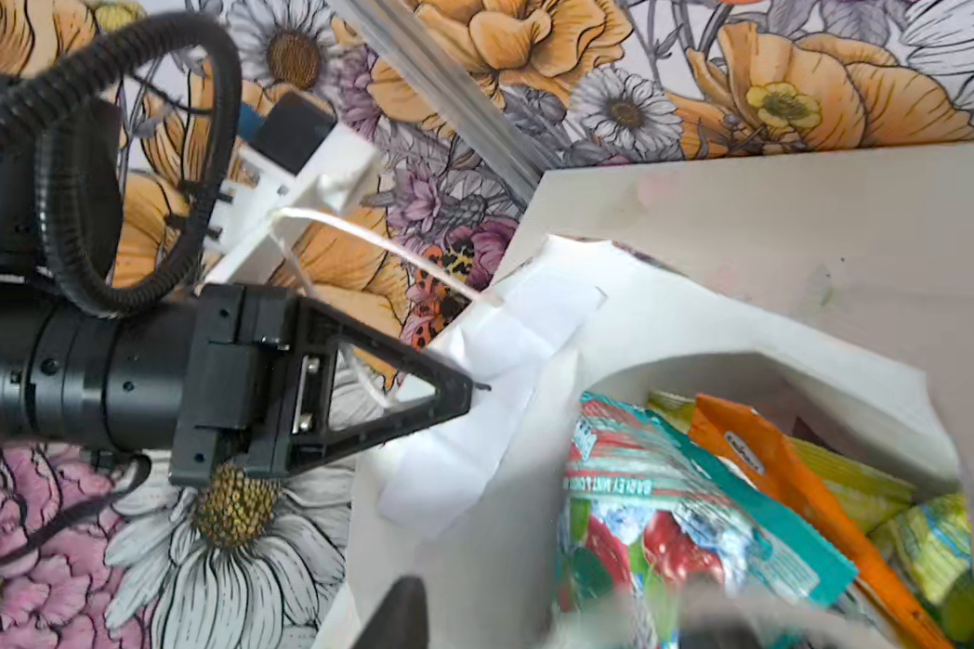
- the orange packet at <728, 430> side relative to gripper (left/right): Right
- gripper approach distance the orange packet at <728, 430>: 14.5 cm
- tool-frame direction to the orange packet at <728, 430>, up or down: Down
